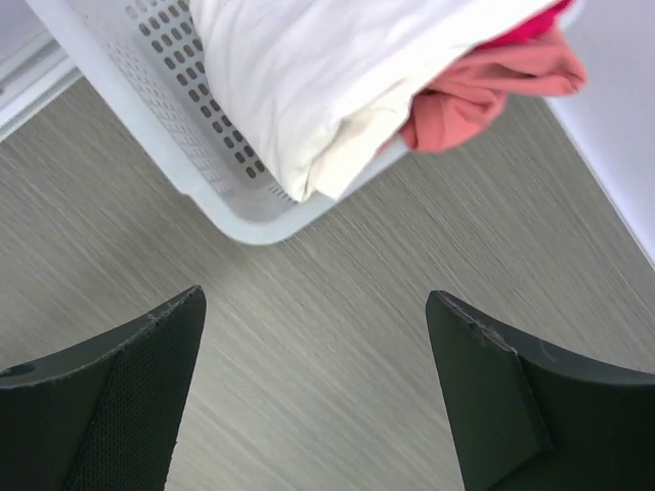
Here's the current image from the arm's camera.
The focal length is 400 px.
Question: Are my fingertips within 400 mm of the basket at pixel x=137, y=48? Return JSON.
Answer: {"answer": true}

